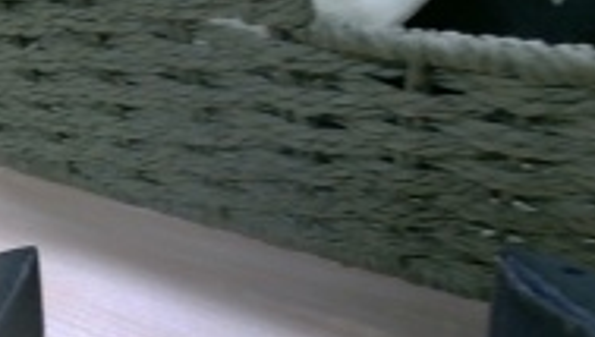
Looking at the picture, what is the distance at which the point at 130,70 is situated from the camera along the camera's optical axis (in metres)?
0.17

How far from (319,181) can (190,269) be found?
4.9 cm

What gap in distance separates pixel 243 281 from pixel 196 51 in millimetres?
65

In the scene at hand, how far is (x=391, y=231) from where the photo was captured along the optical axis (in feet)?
0.56

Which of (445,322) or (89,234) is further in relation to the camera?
(89,234)

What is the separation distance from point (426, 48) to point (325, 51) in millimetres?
20

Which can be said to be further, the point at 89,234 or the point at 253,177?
the point at 89,234

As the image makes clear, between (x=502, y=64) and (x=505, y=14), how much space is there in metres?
0.07

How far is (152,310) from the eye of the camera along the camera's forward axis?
18.1cm

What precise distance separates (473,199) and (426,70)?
0.106ft

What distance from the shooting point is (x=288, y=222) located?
18.4 centimetres

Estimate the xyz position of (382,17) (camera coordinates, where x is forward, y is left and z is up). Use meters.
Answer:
(0.170, -0.019, 0.035)

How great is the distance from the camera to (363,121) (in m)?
0.15

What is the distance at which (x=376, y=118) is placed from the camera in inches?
5.81

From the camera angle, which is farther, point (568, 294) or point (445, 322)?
point (445, 322)

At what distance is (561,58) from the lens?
0.405 feet

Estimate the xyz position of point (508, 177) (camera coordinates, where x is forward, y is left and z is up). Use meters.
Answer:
(0.144, -0.041, -0.002)

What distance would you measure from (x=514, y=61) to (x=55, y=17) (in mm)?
107

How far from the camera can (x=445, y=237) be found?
6.43 inches

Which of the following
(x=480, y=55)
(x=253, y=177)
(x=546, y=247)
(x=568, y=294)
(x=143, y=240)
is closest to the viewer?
(x=568, y=294)

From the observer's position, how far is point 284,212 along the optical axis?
182mm

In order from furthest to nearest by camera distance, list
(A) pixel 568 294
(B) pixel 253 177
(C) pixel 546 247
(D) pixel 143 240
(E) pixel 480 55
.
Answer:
(D) pixel 143 240 → (B) pixel 253 177 → (C) pixel 546 247 → (E) pixel 480 55 → (A) pixel 568 294

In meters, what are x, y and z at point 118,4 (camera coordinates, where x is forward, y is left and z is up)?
(0.156, 0.041, 0.037)
